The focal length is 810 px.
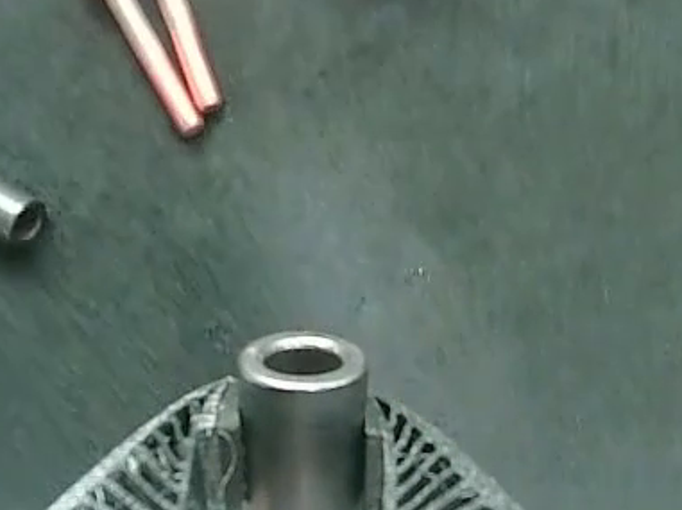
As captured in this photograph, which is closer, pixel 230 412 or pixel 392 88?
pixel 230 412

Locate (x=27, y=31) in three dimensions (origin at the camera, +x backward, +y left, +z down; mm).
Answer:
(-295, 114, -81)

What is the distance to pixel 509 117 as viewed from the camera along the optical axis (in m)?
0.260

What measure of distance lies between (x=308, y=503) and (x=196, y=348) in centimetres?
14.6

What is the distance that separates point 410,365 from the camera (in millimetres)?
250

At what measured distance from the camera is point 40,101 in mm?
289

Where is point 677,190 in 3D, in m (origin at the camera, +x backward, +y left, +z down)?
(-0.247, -0.100, -0.019)

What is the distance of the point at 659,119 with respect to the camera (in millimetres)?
253

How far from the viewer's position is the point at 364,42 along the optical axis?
27.3 centimetres

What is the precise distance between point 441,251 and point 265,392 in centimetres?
14.5

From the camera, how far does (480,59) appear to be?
266 mm

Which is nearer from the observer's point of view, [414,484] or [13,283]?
[414,484]

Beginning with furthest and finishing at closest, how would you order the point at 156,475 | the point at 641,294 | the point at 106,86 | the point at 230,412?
the point at 106,86 > the point at 641,294 > the point at 230,412 > the point at 156,475

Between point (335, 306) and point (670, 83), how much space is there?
0.402ft

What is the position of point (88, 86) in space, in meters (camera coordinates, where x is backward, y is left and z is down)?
(-0.287, 0.089, -0.059)

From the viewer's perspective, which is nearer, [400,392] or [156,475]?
[156,475]

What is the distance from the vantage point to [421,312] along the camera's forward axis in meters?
0.253

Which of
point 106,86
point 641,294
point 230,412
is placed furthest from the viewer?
point 106,86

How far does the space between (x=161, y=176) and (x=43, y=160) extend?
1.77 inches

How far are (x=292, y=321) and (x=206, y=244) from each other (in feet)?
0.130

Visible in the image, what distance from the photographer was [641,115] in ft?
0.832

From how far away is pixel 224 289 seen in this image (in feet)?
0.869
